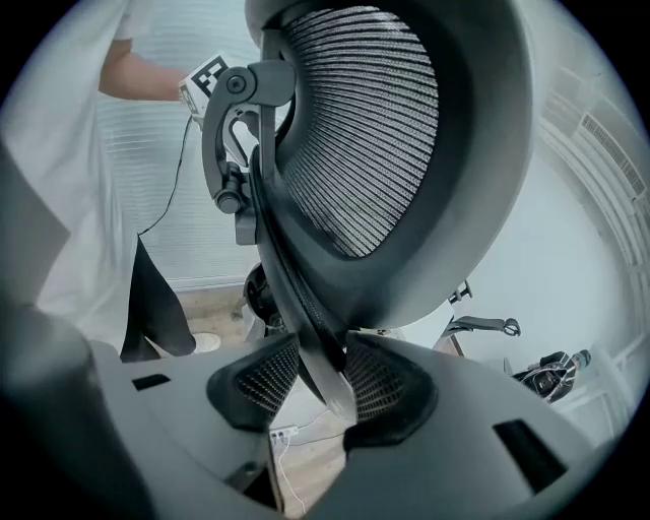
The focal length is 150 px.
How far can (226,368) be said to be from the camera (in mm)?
51

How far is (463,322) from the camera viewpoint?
42.30 inches

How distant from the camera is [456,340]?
1.70 m

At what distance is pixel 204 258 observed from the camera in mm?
818

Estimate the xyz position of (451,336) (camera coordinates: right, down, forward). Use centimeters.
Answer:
(188.5, 119.8, 176.6)

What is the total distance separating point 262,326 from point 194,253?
0.77 metres

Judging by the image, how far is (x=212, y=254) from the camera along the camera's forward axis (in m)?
0.84

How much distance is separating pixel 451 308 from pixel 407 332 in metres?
0.53

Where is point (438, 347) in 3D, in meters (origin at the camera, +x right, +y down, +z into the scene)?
(1.433, 1.161, 1.528)

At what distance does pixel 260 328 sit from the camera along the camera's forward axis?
1.219 ft

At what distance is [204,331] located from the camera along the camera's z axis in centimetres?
72.6

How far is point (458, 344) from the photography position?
1664 millimetres

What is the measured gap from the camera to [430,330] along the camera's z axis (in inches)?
20.99

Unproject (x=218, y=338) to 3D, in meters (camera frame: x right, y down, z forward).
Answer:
(-0.628, 0.481, 0.732)
